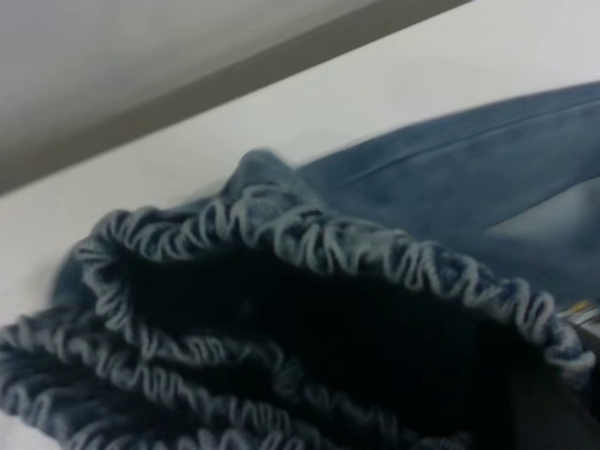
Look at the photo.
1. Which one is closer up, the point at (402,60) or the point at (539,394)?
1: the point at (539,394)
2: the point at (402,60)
1
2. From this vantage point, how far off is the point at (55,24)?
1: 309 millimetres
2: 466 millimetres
1
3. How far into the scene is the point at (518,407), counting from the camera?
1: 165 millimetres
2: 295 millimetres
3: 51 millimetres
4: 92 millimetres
4
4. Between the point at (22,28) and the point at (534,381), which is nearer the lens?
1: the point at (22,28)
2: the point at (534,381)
2
